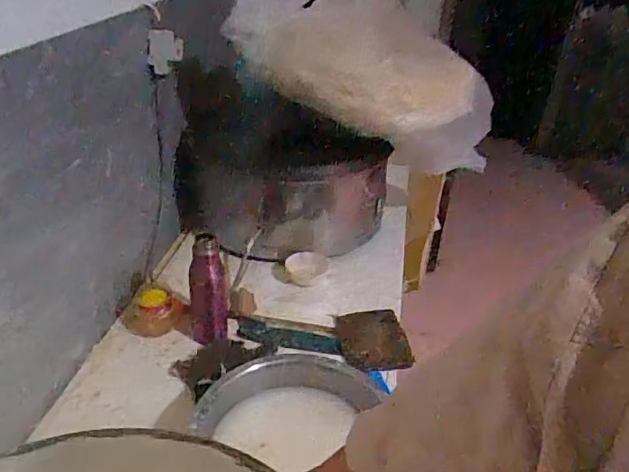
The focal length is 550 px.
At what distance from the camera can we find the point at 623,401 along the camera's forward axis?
0.736ft

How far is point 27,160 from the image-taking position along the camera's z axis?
35.93 inches

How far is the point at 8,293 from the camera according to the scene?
881 millimetres

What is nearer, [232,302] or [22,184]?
[22,184]

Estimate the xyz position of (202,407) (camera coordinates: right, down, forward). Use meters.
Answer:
(-0.202, 0.307, 0.988)

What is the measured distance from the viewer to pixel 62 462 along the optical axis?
0.608 meters

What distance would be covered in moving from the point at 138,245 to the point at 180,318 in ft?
0.696

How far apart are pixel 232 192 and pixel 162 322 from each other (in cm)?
35.2

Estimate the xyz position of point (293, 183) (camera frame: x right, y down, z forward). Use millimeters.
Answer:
(-53, -131, 1372)

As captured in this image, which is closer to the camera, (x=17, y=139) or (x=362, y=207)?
(x=17, y=139)

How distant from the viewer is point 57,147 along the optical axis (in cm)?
94.7

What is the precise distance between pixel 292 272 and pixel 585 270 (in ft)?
3.827

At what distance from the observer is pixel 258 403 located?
1001mm

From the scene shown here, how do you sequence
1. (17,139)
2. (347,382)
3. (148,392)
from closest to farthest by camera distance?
(17,139) < (347,382) < (148,392)

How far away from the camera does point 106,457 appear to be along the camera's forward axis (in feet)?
2.038

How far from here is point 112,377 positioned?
1.104 meters

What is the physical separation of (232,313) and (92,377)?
1.095 feet

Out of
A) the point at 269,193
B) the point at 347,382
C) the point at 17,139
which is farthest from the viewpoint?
the point at 269,193

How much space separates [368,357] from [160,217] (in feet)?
1.957

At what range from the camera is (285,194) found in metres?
1.390

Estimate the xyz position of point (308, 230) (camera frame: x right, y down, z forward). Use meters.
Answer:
(-0.017, -0.015, 1.523)

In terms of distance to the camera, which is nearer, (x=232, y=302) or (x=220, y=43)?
(x=220, y=43)

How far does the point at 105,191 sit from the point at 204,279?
0.312 metres
